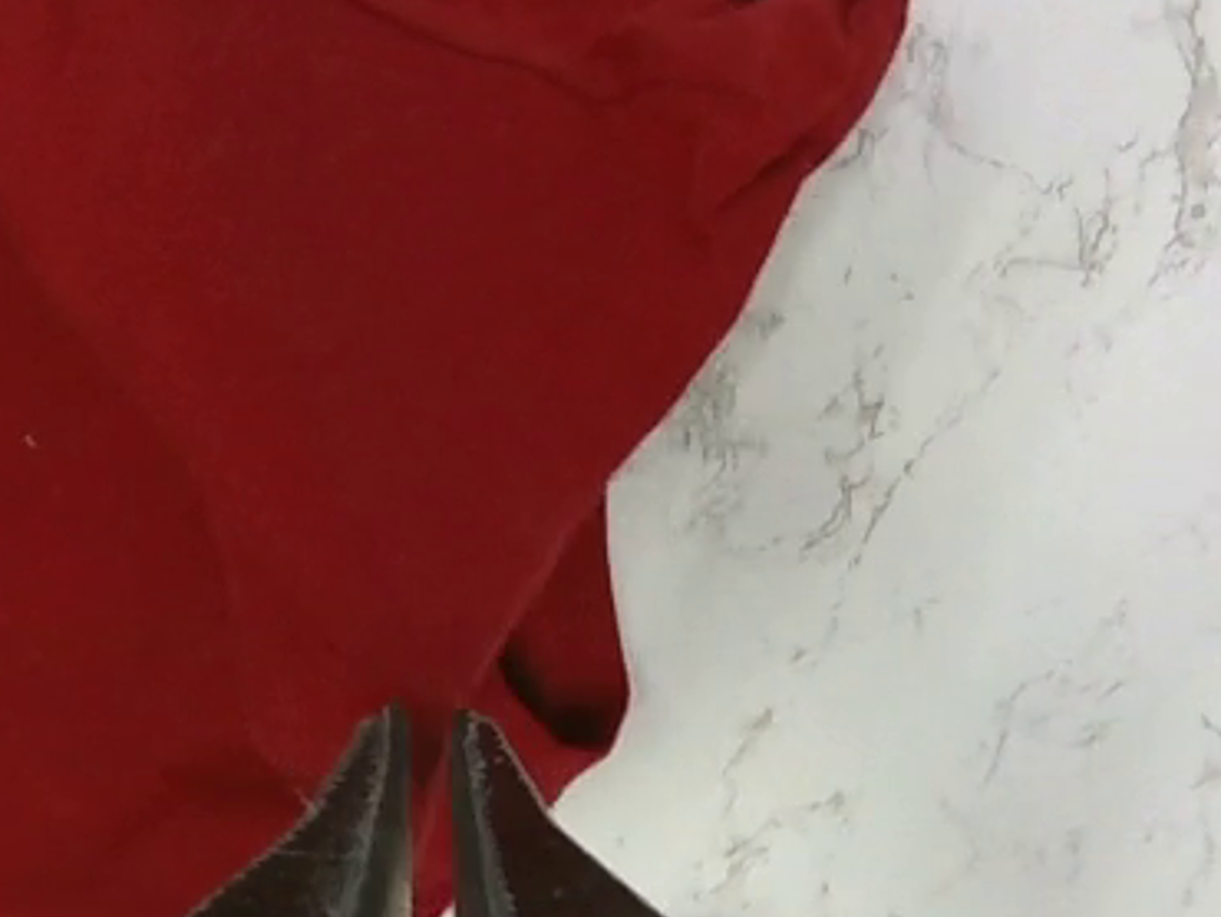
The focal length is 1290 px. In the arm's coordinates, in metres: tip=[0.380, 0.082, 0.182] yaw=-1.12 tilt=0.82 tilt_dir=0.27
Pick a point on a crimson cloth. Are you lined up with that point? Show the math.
Crimson cloth: at (61, 268)
Spot straight below the gripper: (320, 625)
Gap right in the picture ≈ -0.054 m
Gap up in the picture ≈ 0.077 m
Picture right, in the arm's axes = (cos(yaw), sin(yaw)) = (cos(-1.12), sin(-1.12)) = (0.436, -0.900)
Picture up, in the arm's axes = (-sin(yaw), cos(yaw)) = (0.900, 0.436)
Move = gap right × picture right + gap up × picture up = -0.054 × (0.436, -0.900) + 0.077 × (0.900, 0.436) = (0.046, 0.082) m
Goal = tip + move = (0.380, 0.082) + (0.046, 0.082) = (0.426, 0.164) m
Length of the move = √(0.046² + 0.082²) = 0.094 m
Lined up (within 0.02 m)? 0.094 ≥ 0.02, so no
